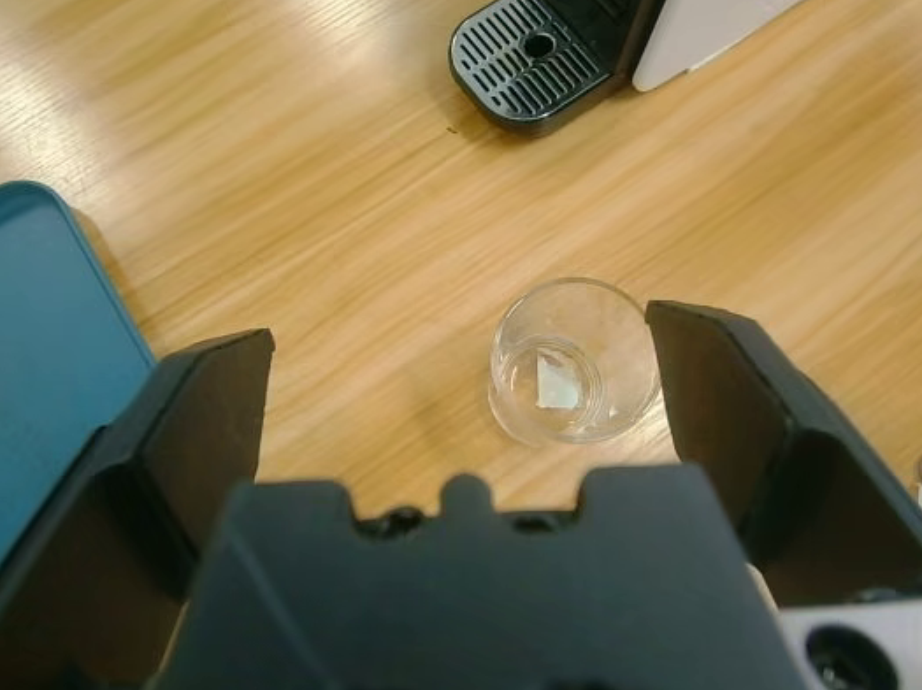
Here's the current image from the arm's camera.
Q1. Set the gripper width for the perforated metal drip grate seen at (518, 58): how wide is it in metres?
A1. About 0.074 metres, judging by the image.

